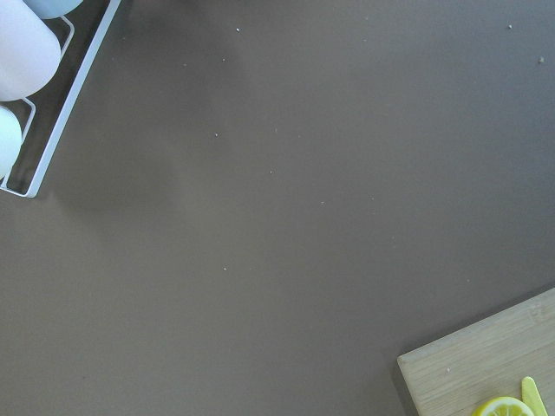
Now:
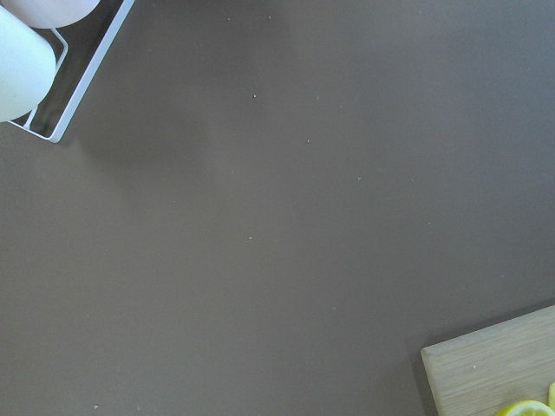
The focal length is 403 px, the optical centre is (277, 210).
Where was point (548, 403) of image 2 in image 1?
[522, 397]
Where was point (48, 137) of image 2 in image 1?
[25, 193]
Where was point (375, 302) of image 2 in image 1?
[349, 317]
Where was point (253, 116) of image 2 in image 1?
[217, 153]
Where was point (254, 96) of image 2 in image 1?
[217, 134]
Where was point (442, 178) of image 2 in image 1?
[402, 194]
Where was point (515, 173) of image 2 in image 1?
[471, 182]
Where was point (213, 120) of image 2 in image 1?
[180, 161]
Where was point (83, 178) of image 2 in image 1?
[61, 228]
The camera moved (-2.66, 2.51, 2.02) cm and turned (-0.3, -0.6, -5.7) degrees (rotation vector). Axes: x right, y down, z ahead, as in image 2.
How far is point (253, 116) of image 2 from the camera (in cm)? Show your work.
Same point in image 1: (217, 153)
Lens distortion: small
With the camera's turn undone = (217, 153) rotated by (0.3, 0.6, 5.7) degrees = (227, 145)
Shift in y = 145 - 116 = 29 px
Pixels from centre = 145 - 210 = -65 px
Depth = (focal length × move down - pixels from centre × move ahead) / shift = (403 × 2.51 - (-65) × 2.02) / 29 = (1011.53 - (-131.3)) / 29 = 1142.83 / 29 = 39.4 cm
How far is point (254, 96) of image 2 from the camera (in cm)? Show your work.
Same point in image 1: (217, 134)
Lens distortion: small
With the camera's turn undone = (217, 134) rotated by (0.3, 0.6, 5.7) degrees = (229, 127)
Shift in y = 127 - 96 = 31 px
Pixels from centre = 127 - 210 = -83 px
Depth = (focal length × move down - pixels from centre × move ahead) / shift = (403 × 2.51 - (-83) × 2.02) / 31 = (1011.53 - (-167.66)) / 31 = 1179.19 / 31 = 38.0 cm
